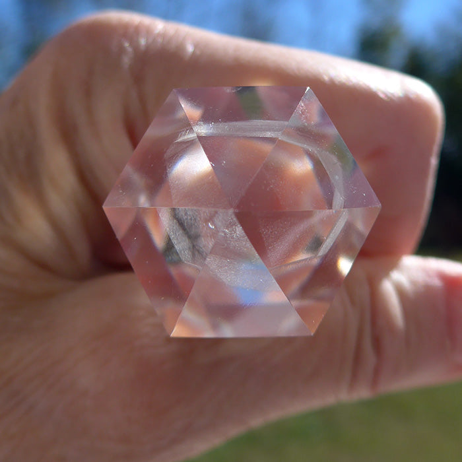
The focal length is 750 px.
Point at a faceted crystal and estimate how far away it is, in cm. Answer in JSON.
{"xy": [242, 211], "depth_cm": 8.0}
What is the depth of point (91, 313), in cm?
11.6
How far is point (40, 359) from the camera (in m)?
0.114
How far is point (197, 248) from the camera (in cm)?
8.3
